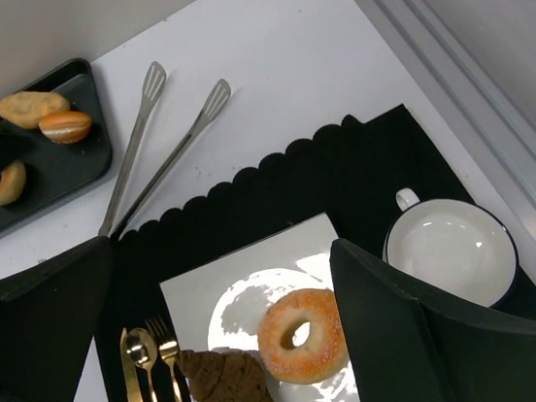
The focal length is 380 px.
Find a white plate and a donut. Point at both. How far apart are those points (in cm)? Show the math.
White plate: pixel (217, 302), depth ≈ 42.9 cm
Donut: pixel (310, 363), depth ≈ 35.2 cm
Offset across the image ≈ 9.6 cm
Depth offset = 42.9 − 35.2 = 7.7 cm
Distance = √(offset across the image² + depth offset²) = √(9.6² + 7.7²) = 12.3 cm
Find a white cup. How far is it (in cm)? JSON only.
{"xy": [449, 244], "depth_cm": 35.4}
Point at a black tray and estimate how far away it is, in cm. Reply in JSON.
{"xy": [60, 169], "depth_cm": 58.8}
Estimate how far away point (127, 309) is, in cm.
47.2
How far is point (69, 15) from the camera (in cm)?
56.1
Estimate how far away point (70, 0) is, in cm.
54.2
